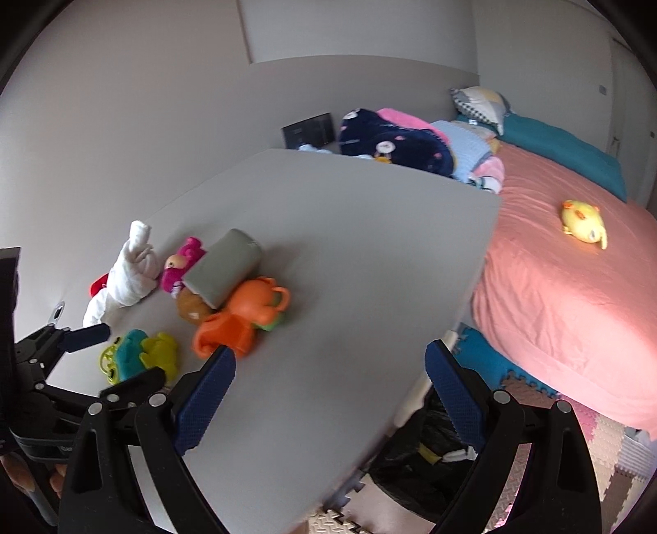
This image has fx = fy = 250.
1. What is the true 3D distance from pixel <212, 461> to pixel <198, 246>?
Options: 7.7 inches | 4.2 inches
7.7 inches
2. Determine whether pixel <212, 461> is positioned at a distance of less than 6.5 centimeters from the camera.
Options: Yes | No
No
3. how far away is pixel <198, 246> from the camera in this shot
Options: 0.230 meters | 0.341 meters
0.230 meters
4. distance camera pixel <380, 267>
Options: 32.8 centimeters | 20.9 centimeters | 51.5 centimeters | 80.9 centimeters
20.9 centimeters
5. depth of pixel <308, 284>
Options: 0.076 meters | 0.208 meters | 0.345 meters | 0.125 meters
0.208 meters
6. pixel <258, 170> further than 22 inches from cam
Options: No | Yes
No
